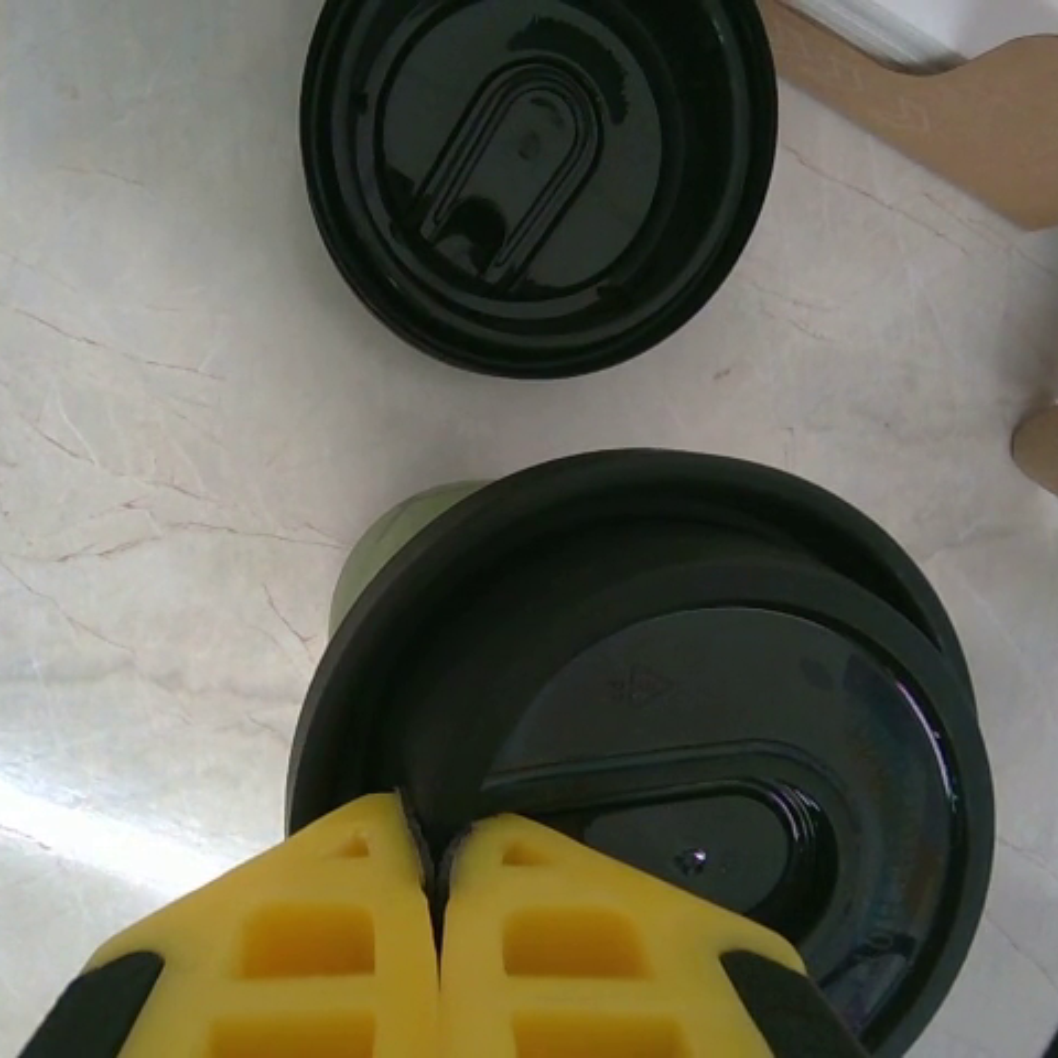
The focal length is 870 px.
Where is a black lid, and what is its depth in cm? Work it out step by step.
Pixel: (538, 175)
Edge pixels: (309, 188), (765, 188)
Apparent span = 765 − 309 = 456 px
Physical span ≈ 8.7 cm
Depth = focal length × physical span ÷ apparent span = 870 × 8.7 ÷ 456 = 16.6 cm
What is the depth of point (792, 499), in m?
0.098
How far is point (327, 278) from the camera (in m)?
0.191
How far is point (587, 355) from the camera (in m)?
0.171
